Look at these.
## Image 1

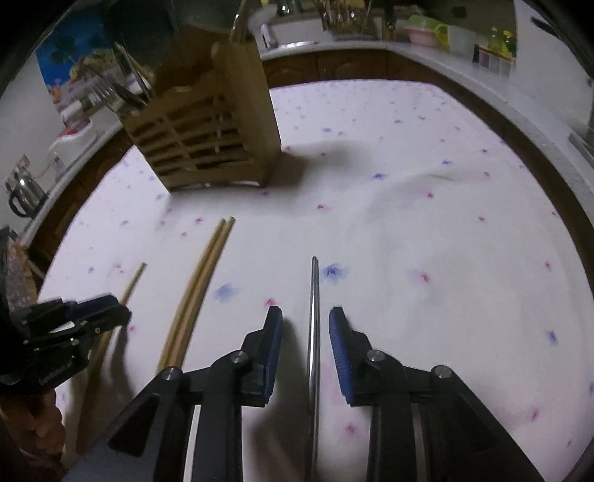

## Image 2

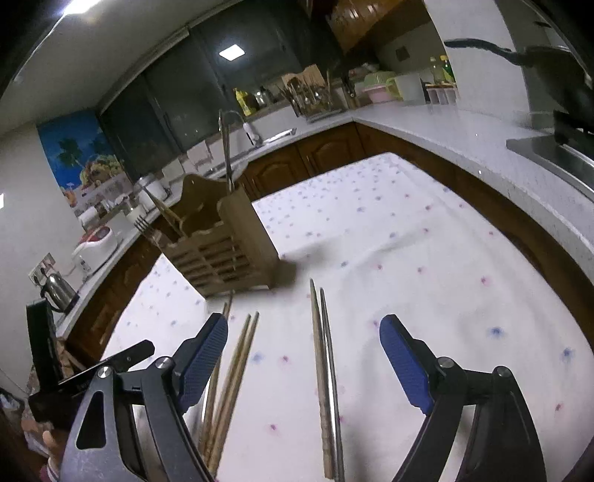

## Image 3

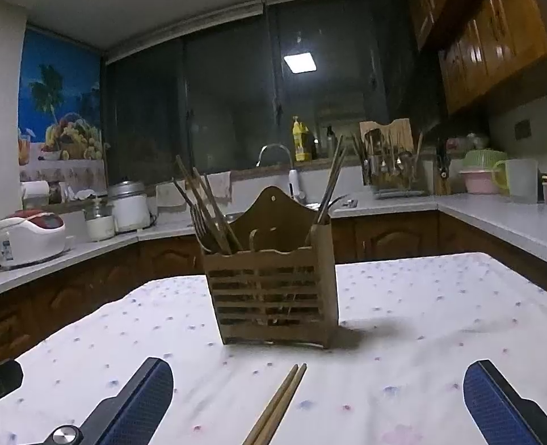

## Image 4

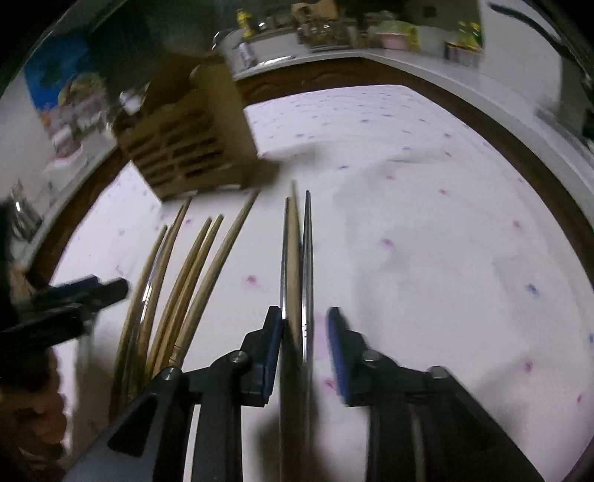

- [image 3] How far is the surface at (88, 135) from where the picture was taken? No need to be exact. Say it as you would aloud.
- Two hundred twenty-five centimetres
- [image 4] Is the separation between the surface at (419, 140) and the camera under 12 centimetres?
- No
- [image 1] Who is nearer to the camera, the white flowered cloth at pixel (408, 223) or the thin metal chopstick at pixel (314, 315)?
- The thin metal chopstick
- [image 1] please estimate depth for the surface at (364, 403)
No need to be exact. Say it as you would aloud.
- Seven centimetres
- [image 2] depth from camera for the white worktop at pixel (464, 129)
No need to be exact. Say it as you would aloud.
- Thirty-eight centimetres
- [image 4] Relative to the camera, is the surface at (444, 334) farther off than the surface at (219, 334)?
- No
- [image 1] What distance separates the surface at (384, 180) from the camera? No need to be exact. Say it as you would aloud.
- Eighteen centimetres
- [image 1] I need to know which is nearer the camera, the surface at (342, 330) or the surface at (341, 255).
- The surface at (342, 330)
